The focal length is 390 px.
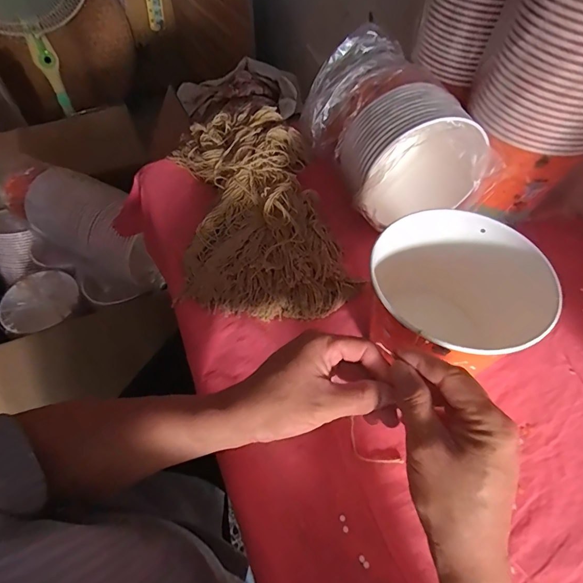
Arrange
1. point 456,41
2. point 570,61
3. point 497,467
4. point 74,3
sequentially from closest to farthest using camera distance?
point 497,467 < point 570,61 < point 456,41 < point 74,3

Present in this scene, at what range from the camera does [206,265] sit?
516mm

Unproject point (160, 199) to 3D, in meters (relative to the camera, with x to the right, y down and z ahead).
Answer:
(-0.207, -0.146, 0.616)

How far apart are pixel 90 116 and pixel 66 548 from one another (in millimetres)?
1223

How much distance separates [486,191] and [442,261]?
0.523ft

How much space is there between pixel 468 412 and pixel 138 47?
8.054 feet

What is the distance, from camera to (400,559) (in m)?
0.350

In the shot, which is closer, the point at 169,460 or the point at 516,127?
the point at 169,460

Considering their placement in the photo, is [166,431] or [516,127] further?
[516,127]

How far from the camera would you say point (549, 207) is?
56.3 cm

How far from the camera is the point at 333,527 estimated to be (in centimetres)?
36.4

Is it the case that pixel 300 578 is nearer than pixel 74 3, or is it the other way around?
pixel 300 578

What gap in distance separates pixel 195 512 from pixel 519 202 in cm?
63.0

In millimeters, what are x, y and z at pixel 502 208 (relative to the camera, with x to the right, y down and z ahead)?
(298, -117, 561)

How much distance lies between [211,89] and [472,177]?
3.103 ft

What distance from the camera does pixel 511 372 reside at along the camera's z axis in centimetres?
45.2

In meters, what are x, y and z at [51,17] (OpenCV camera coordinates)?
(-0.663, -0.756, 1.058)

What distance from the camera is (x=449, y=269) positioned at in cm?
44.8

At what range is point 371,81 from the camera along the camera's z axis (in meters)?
0.526

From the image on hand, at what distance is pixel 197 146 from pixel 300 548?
565 millimetres

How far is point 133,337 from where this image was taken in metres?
0.804

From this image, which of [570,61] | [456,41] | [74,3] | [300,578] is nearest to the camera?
[300,578]

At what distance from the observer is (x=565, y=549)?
14.11 inches
